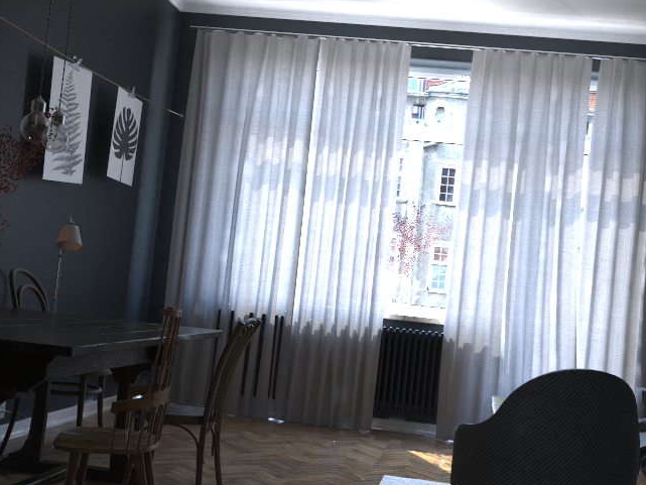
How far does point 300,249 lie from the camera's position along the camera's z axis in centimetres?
643

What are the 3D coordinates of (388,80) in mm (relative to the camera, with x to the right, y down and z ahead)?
(473, -1169, 6433)

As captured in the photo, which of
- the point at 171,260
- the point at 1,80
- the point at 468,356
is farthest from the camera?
the point at 171,260

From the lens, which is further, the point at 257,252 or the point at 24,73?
the point at 257,252

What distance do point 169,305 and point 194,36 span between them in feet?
6.67

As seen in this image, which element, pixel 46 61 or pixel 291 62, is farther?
pixel 291 62

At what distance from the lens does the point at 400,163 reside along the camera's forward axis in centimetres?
675

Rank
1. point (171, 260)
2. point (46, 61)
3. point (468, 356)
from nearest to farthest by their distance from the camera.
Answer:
1. point (46, 61)
2. point (468, 356)
3. point (171, 260)

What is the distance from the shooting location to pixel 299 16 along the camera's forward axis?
6.72 metres

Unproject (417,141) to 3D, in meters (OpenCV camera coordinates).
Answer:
(0.72, -0.76, 6.74)

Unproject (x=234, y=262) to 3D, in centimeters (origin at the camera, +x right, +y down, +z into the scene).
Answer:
(-64, 15, 656)

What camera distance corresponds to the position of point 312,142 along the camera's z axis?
6472 mm

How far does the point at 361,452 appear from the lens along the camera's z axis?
17.9ft

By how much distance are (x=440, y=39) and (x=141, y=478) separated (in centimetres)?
439

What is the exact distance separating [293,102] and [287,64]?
30 cm

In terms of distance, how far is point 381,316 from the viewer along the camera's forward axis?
6324mm

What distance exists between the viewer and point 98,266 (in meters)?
5.89

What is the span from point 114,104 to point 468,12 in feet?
8.18

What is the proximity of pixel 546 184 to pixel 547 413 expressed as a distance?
3660 millimetres

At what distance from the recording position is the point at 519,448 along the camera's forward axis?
277 centimetres

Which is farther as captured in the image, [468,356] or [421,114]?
[421,114]

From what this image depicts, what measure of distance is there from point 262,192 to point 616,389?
163 inches

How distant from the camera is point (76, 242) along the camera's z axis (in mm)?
4330
